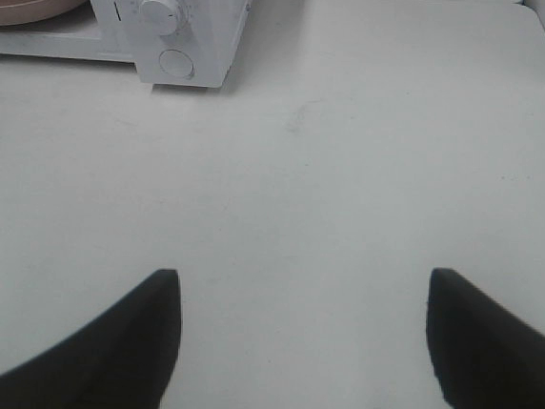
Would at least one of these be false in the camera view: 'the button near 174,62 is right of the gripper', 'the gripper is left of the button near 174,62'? yes
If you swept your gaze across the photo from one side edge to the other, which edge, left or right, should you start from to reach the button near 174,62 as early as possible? left
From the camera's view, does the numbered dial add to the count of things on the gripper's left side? yes
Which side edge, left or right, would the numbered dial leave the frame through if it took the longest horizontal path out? right
